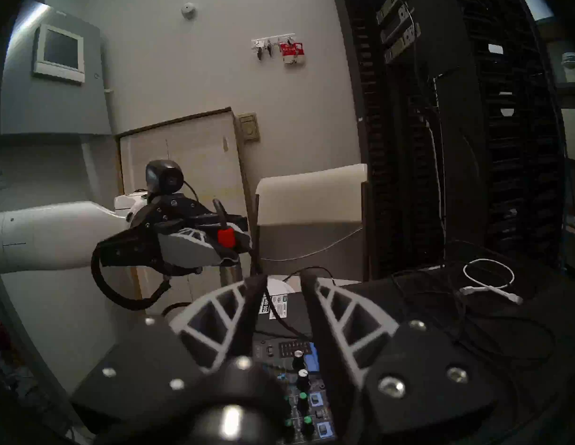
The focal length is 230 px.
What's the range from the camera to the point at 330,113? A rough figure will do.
109 centimeters
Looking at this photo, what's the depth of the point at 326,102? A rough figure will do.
108 centimeters
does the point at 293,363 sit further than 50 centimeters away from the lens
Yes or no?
no
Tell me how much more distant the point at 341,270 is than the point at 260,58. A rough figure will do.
28 centimeters
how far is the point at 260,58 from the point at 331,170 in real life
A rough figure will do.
67 centimeters
